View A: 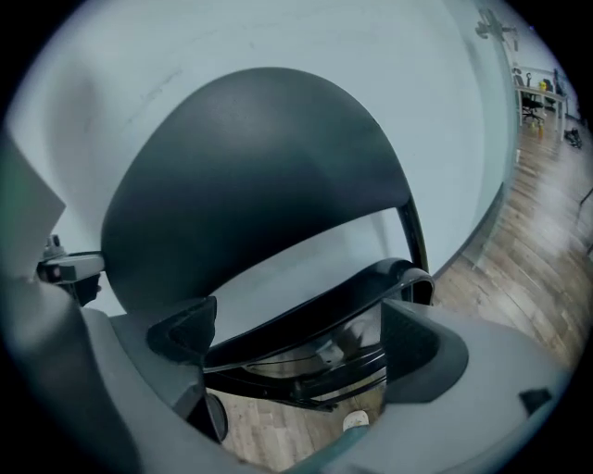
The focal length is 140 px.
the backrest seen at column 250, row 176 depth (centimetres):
10.1
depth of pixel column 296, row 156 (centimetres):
10.1
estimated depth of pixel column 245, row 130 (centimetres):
8.8
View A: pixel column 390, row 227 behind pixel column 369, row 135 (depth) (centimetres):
13.5
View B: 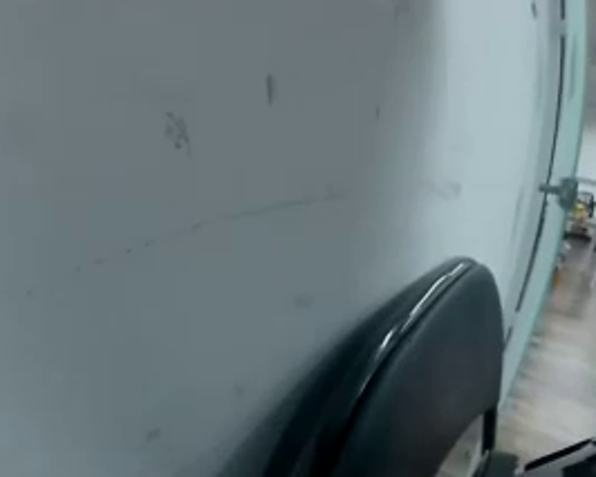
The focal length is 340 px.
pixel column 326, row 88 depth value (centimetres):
10.4
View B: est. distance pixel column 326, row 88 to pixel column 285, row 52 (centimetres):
2.0
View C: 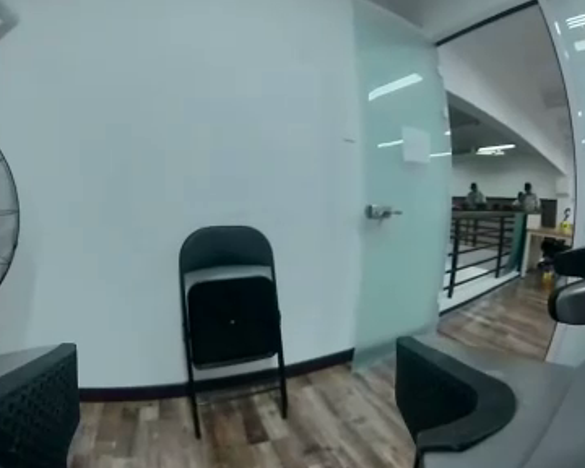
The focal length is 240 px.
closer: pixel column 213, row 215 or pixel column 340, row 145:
pixel column 213, row 215
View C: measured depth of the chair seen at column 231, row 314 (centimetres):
106.1
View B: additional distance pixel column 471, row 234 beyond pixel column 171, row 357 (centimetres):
27.9
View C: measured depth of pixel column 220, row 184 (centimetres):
108.5
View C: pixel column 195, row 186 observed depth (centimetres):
103.4
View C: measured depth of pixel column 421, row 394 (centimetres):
9.1
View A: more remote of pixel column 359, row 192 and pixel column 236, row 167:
pixel column 359, row 192
